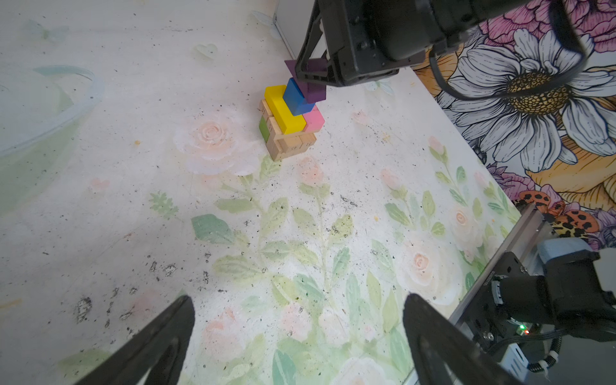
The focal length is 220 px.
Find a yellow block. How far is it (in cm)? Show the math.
Location: (292, 123)
Opposite edges: (272, 86), (296, 132)
Size in pixels = √((296 − 272)² + (132 − 86)²) = 52 px
Real size ≈ 6.4 cm
Distance = focal length × real size ÷ size in pixels = 220 × 6.4 ÷ 52 = 27.1 cm
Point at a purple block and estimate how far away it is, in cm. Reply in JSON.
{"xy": [313, 91], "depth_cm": 24.3}
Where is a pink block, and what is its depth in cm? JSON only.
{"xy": [313, 116], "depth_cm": 28.4}
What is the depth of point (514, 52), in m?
0.485
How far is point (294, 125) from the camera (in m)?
0.268
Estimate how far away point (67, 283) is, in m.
0.196
